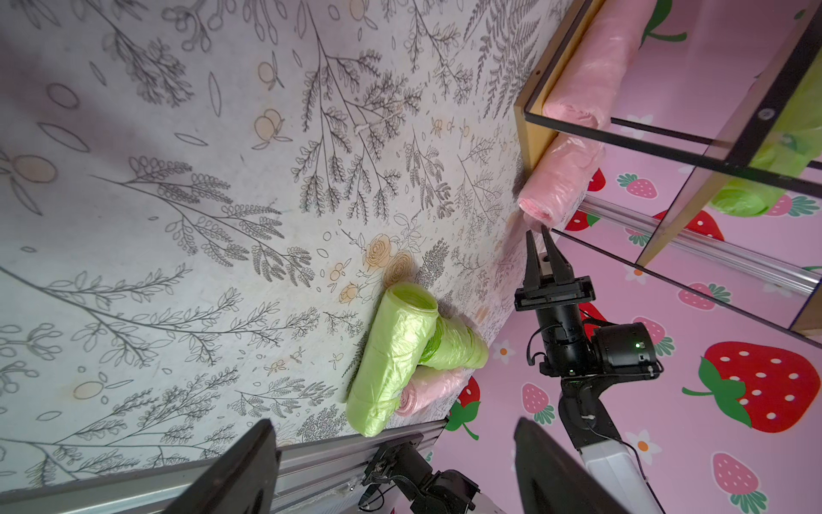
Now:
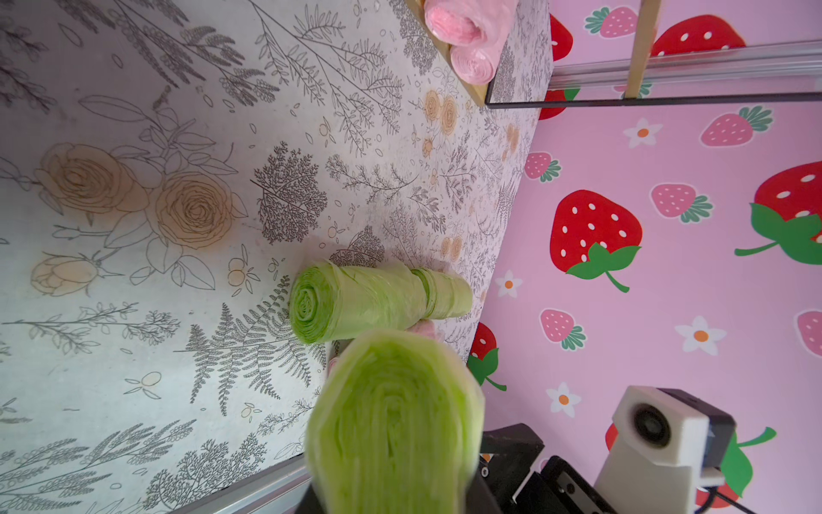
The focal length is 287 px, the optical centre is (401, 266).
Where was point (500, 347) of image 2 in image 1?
[482, 401]
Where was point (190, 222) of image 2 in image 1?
[393, 275]
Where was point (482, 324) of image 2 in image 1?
[473, 377]
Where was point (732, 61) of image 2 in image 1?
[711, 247]
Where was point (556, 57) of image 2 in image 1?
[590, 189]
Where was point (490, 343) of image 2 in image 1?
[475, 395]
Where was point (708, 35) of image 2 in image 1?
[700, 223]
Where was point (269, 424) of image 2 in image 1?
hidden
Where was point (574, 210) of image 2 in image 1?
hidden
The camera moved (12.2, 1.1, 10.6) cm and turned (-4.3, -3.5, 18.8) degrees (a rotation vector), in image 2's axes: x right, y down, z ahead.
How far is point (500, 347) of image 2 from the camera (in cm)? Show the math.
Match in image 1: (482, 401)
Lens distortion: small, but non-square pixels can throw off triangulation
Depth ≈ 65.7 cm
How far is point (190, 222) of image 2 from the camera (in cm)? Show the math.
Match in image 1: (393, 275)
Lens distortion: small
Without the rotation = (393, 275) rotated by (4.3, 3.5, -18.8) degrees = (410, 253)
Shift in x = 410 - 190 = 220 px
Pixels from centre = 410 - 401 = 9 px
Depth = (focal length · move right - pixels from centre · move ahead) / shift = (287 · 12.2 - 9 · 10.6) / 220 = (3501.4 - 95.4) / 220 = 3406 / 220 = 15.5 cm
